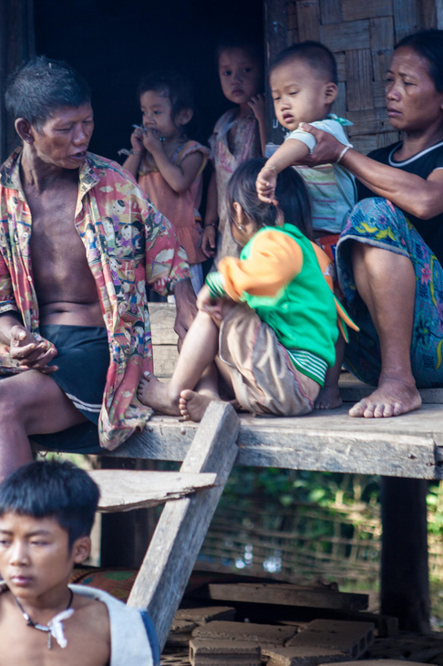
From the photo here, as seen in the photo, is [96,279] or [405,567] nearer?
[96,279]

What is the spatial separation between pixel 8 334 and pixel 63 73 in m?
0.82

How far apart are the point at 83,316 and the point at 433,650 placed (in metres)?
2.00

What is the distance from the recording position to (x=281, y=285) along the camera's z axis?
285cm

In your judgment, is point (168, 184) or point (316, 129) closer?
point (316, 129)

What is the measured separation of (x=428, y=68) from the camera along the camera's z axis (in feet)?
11.1

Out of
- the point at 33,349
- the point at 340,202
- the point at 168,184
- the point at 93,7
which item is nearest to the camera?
the point at 33,349

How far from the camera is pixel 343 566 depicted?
7.29 metres

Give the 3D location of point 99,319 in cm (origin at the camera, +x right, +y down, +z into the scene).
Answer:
(-39, -4, 303)

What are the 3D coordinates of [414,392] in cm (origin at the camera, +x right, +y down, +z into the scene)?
(59, 18, 293)

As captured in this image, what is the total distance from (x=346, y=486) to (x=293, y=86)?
15.8 feet

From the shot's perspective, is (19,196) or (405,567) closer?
(19,196)

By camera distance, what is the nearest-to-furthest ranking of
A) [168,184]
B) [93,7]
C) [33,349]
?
1. [33,349]
2. [168,184]
3. [93,7]

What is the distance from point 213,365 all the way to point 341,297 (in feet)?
1.60

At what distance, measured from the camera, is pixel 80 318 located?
3.00 meters

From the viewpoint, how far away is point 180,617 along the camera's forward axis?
3.91 m

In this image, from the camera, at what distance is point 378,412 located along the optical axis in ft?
9.23

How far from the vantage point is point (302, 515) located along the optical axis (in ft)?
25.5

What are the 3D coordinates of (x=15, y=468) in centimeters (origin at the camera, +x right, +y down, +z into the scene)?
(-54, 36, 250)

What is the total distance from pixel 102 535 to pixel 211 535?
116 inches

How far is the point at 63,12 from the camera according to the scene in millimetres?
5476

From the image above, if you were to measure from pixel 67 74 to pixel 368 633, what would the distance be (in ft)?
7.73

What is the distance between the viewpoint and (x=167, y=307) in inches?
166
